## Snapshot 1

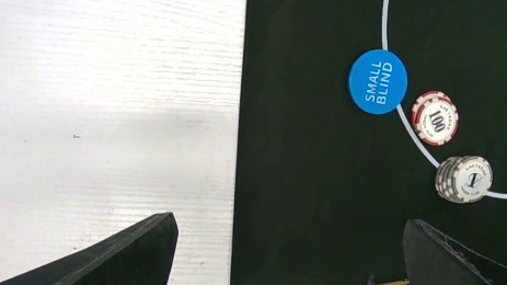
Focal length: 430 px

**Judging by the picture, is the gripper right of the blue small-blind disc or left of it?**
Left

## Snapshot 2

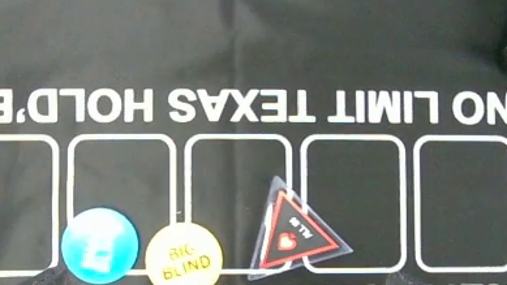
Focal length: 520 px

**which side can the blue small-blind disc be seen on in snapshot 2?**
Left

